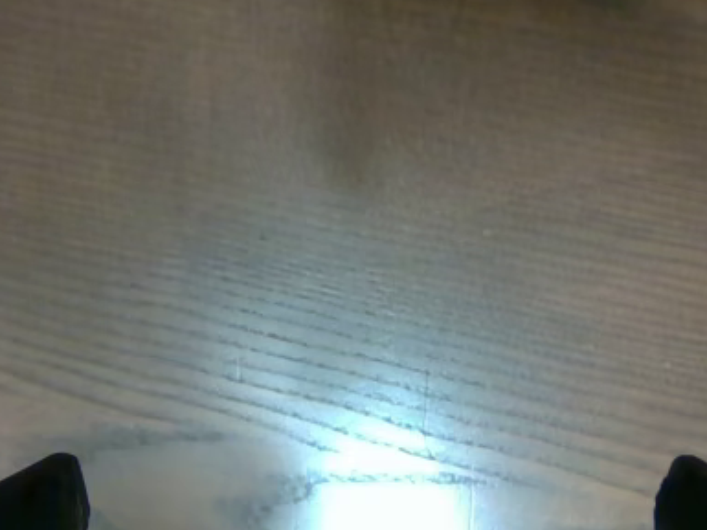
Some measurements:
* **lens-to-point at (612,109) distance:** 20.7 cm
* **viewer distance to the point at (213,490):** 24.7 cm
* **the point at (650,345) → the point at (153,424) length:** 19.9 cm
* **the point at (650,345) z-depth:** 22.1 cm
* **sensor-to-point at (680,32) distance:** 20.1 cm
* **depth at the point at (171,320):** 23.5 cm
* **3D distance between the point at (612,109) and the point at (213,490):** 21.4 cm
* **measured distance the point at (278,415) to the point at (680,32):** 20.3 cm
